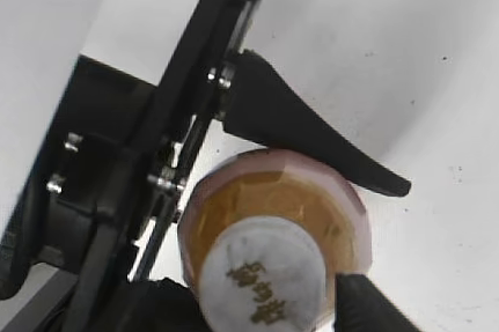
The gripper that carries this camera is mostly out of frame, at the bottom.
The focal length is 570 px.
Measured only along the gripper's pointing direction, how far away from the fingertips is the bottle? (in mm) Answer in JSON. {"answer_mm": 13}
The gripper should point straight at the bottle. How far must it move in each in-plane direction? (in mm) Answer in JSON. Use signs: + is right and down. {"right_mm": 6, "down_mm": -17}
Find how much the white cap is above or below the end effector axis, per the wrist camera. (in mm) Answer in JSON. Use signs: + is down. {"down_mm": -7}
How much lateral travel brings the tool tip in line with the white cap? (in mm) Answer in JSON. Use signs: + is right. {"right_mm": 3}
